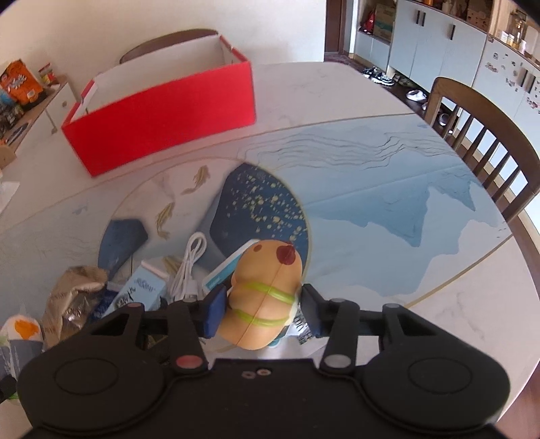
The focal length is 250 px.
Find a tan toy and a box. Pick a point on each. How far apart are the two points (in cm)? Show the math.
Tan toy: pixel (267, 276), depth ≈ 13.2 cm
Box: pixel (184, 92), depth ≈ 27.8 cm
Gap in the image plane ≈ 22.9 cm
Depth gap = 27.8 − 13.2 = 14.6 cm
Total distance = √(gap in the image plane² + depth gap²) = √(22.9² + 14.6²) = 27.2 cm
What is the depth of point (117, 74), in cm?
36.3
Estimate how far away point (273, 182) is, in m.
0.297
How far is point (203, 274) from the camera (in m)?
0.237
